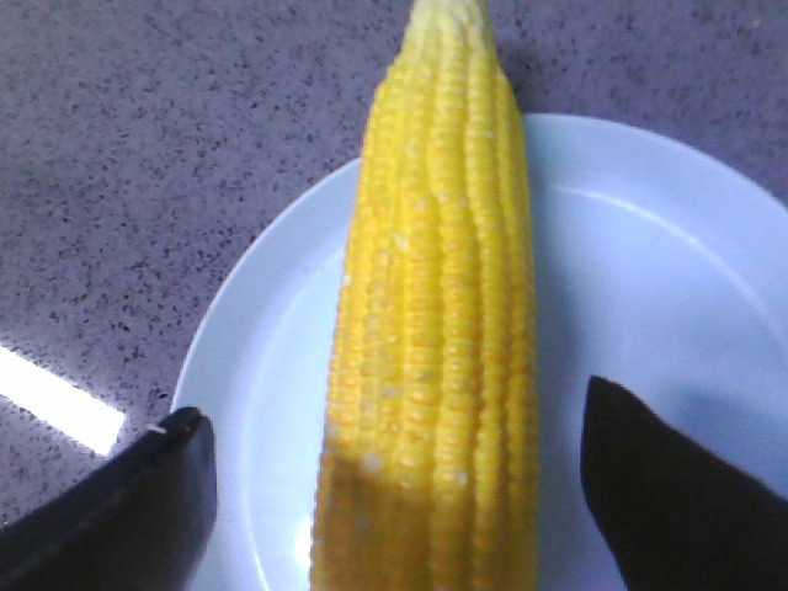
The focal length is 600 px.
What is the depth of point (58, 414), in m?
0.223
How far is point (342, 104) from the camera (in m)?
0.228
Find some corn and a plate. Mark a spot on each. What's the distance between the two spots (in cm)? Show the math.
Corn: at (431, 309), depth ~ 12.9 cm
Plate: at (640, 246), depth ~ 16.9 cm
Difference across the image ~ 6.3 cm
Depth difference = 16.9 - 12.9 = 4.0 cm
Straight-line distance = sqrt(difference across the image**2 + depth difference**2) = sqrt(6.3**2 + 4.0**2) = 7.5 cm
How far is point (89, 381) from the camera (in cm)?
22.3
